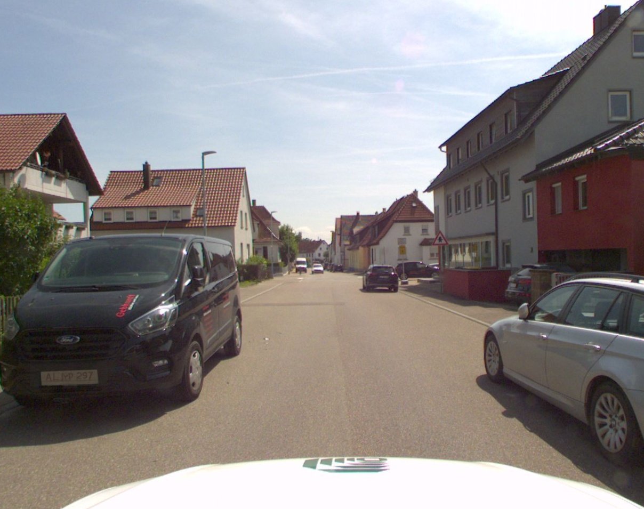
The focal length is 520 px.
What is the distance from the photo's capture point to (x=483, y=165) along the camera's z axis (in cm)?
2710

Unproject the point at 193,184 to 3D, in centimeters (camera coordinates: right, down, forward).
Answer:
(-1054, -575, 4344)

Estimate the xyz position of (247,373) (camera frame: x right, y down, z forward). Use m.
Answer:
(-1.02, 1.65, 7.28)

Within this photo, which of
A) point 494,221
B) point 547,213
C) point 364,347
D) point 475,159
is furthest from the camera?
point 475,159

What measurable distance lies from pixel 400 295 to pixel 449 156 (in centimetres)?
1283

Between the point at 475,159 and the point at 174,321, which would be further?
the point at 475,159

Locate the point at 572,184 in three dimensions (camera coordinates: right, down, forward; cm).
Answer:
(886, -242, 1788)

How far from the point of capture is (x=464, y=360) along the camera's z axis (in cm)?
818

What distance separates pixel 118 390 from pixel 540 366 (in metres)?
4.14

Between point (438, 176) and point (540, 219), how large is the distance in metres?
16.8

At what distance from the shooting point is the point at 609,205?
618 inches

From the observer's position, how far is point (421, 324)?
43.1ft

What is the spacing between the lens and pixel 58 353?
484 centimetres

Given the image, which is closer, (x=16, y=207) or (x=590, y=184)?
(x=16, y=207)

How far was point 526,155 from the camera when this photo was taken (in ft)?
71.2

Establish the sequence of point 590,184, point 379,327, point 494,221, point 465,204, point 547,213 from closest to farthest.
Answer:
point 379,327, point 590,184, point 547,213, point 494,221, point 465,204

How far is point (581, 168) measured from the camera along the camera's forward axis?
17.3 metres

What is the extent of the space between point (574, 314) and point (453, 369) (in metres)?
2.75

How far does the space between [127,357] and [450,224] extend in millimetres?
30376

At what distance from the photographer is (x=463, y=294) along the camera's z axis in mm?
21350

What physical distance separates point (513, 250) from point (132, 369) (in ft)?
68.9

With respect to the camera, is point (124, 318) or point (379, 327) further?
point (379, 327)

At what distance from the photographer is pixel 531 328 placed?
17.6 feet
